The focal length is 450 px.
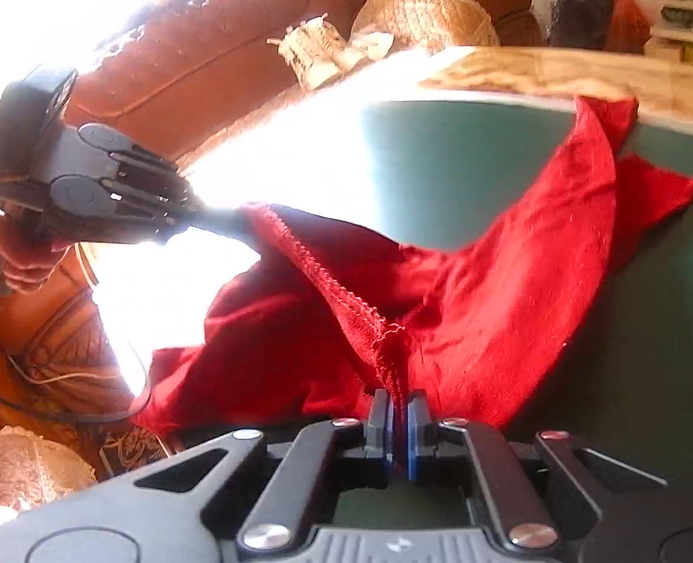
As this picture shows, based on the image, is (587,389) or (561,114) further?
(561,114)

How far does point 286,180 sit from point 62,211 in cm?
41.0

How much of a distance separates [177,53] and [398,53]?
2.497 feet

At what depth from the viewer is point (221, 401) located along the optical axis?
0.875 feet

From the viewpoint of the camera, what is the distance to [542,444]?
0.08 metres

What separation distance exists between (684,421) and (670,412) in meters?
0.01

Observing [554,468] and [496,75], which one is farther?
[496,75]

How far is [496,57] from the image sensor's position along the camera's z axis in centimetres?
75.7

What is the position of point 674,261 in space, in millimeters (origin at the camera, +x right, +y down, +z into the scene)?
(241, -18, 269)

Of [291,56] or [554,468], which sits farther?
[291,56]

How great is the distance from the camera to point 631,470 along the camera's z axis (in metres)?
0.07

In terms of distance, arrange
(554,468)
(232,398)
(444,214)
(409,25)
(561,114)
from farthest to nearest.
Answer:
(409,25) > (561,114) > (444,214) > (232,398) > (554,468)

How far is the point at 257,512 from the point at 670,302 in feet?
0.98

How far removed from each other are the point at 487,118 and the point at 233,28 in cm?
130.7

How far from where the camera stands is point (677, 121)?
399mm

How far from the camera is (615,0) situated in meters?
1.50

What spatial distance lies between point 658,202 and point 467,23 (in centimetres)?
124.3

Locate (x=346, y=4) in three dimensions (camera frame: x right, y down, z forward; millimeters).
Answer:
(-32, -1133, 1595)

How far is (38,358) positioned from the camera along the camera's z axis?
976 millimetres

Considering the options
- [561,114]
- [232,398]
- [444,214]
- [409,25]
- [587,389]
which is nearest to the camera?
[587,389]

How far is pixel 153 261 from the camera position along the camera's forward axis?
23.39 inches

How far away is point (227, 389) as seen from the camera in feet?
0.87

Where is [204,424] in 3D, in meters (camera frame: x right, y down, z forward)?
(-0.092, 0.089, 0.268)
